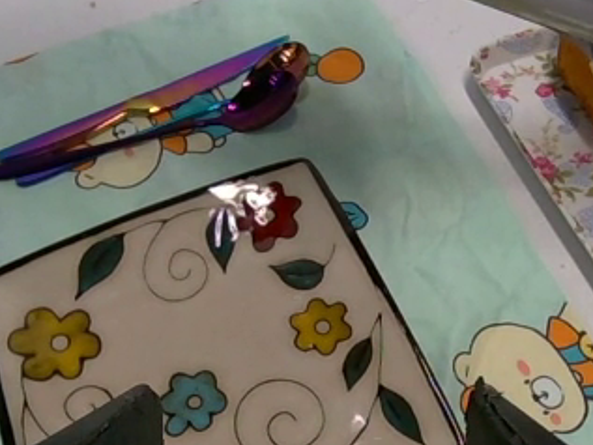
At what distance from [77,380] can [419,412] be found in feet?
0.603

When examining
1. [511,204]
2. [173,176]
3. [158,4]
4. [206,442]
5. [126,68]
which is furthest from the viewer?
[158,4]

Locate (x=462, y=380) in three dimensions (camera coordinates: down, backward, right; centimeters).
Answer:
(8.5, -38.3, 9.0)

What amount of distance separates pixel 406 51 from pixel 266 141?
0.125 meters

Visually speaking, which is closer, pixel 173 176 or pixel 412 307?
pixel 412 307

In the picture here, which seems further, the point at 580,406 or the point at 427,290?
the point at 427,290

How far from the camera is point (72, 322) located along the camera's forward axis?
416mm

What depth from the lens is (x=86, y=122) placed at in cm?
51.6

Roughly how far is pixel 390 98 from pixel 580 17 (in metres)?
0.177

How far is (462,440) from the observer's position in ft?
1.138

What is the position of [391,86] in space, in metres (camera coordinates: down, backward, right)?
(-0.091, -0.513, 0.066)

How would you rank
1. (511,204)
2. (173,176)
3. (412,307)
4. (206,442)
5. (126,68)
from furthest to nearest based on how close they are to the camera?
(126,68) > (173,176) > (511,204) > (412,307) > (206,442)

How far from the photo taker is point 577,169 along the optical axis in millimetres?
457

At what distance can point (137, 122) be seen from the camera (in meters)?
0.513

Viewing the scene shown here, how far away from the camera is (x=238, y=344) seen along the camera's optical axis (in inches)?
15.75

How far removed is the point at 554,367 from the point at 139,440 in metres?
0.307

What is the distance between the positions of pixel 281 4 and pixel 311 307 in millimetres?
266

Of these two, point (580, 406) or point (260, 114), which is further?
point (260, 114)

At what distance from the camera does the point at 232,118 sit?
0.497 meters

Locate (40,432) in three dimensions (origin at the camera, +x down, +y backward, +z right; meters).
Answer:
(0.109, -0.375, -0.132)

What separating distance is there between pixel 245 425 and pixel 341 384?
54mm

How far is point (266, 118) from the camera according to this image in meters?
0.493

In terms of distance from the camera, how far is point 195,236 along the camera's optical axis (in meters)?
0.440
